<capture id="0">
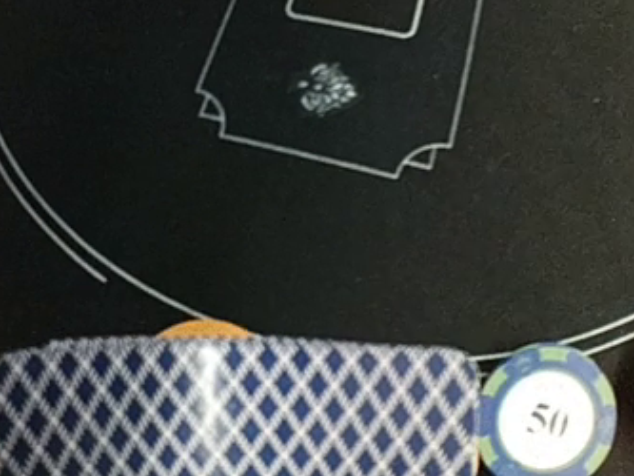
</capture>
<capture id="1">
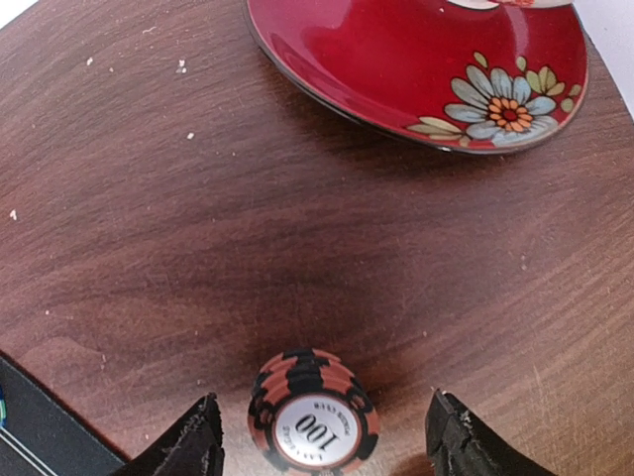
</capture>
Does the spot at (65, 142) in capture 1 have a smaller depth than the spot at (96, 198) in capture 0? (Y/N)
Y
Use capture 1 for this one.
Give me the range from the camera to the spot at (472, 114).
about 11.0 cm
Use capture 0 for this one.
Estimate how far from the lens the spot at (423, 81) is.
about 20.1 cm
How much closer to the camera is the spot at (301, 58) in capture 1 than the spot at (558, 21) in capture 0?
9.5 cm
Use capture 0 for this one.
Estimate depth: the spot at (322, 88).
about 20.4 cm
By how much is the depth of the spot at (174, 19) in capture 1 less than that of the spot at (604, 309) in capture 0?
4.6 cm
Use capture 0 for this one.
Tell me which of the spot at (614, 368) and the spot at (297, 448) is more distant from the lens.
the spot at (614, 368)
